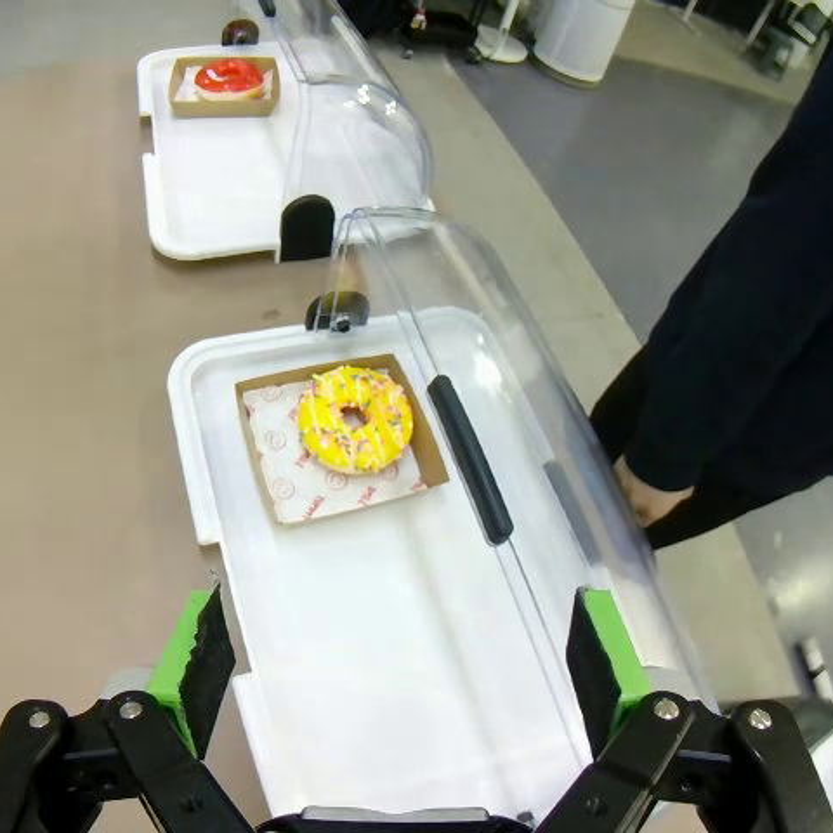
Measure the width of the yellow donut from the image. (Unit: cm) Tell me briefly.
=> 9.2 centimeters, roughly.
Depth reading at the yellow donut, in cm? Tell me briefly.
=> 49.3 centimeters.
